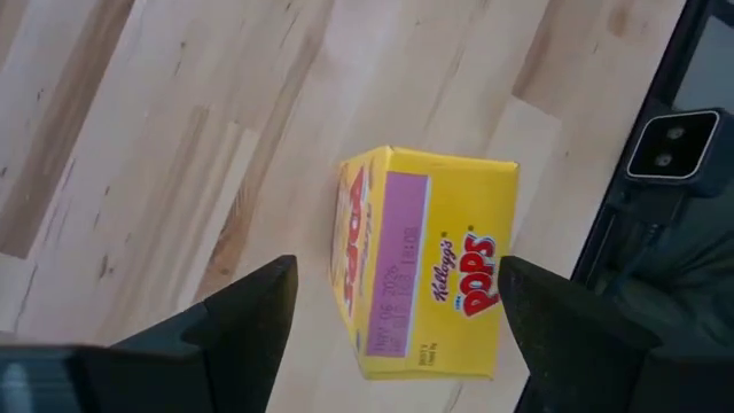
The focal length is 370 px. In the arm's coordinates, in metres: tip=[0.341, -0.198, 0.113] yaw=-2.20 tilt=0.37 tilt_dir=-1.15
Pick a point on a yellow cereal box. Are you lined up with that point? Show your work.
Yellow cereal box: pixel (427, 202)
Where the gripper would land: (403, 274)
Offset right in the image ~ 0.004 m
Offset up in the image ~ 0.022 m
Image right, in the arm's axes = (cos(yaw), sin(yaw)) = (cos(-2.20), sin(-2.20)) = (-0.589, -0.808)
Image up, in the arm's axes = (-sin(yaw), cos(yaw)) = (0.808, -0.589)
Move = offset right * image right + offset up * image up = 0.004 * (-0.589, -0.808) + 0.022 * (0.808, -0.589) = (0.015, -0.016) m
Goal = tip + move = (0.341, -0.198) + (0.015, -0.016) = (0.356, -0.214) m
Distance to move = sqrt(0.015**2 + (-0.016)**2) = 0.022 m
Lined up (within 0.02 m)? 0.022 >= 0.02, so no
